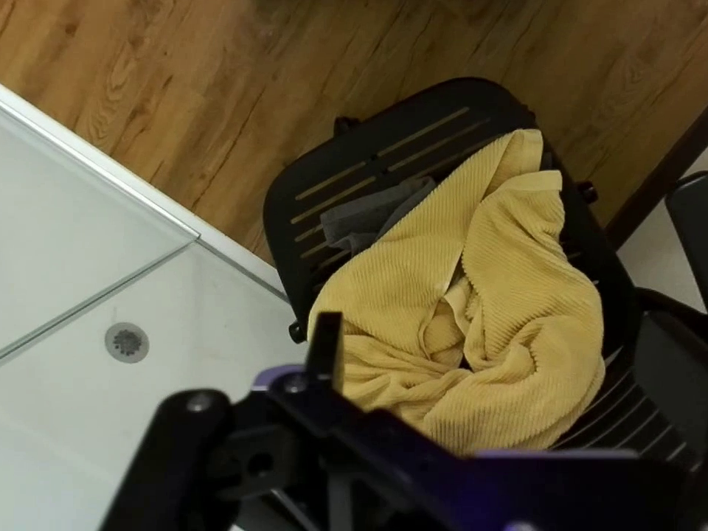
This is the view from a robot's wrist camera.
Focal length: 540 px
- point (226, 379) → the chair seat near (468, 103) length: 0.973 meters
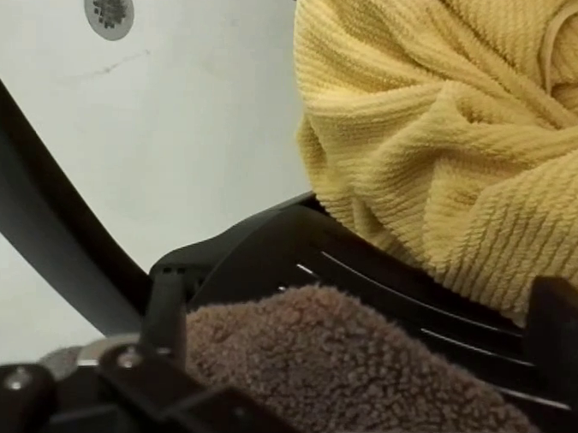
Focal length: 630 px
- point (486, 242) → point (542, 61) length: 0.122 meters
